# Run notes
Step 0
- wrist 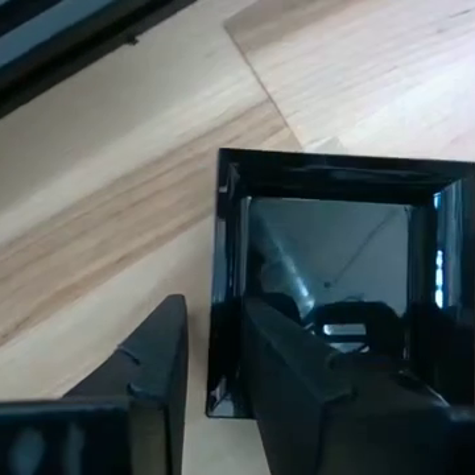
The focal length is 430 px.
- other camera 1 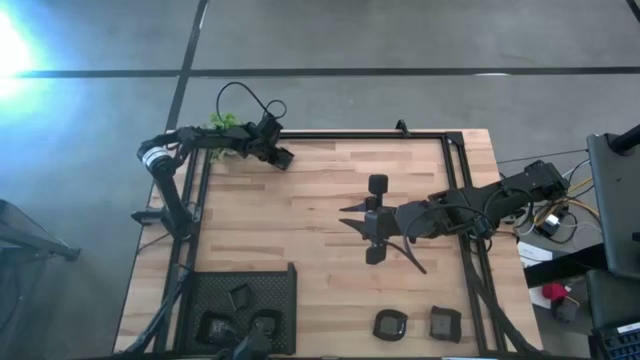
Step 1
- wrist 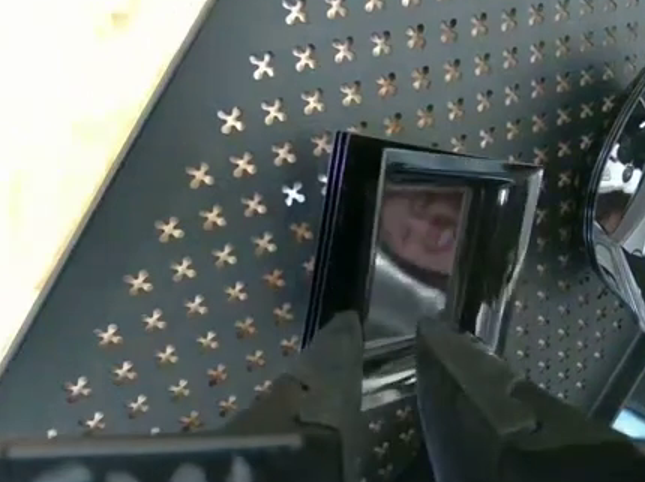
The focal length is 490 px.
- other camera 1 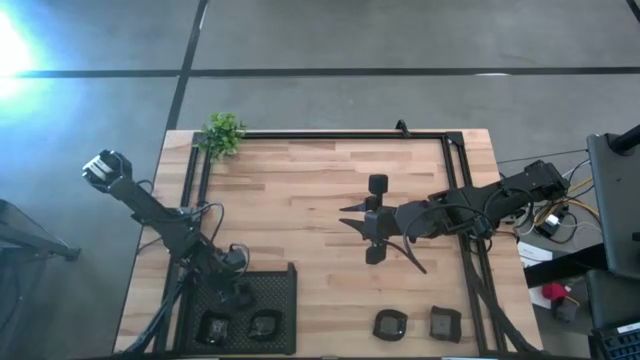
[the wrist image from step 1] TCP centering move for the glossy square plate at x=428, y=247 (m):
right 0.012; up 0.009
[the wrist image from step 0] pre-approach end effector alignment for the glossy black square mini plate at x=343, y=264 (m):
right 0.031; up 0.013
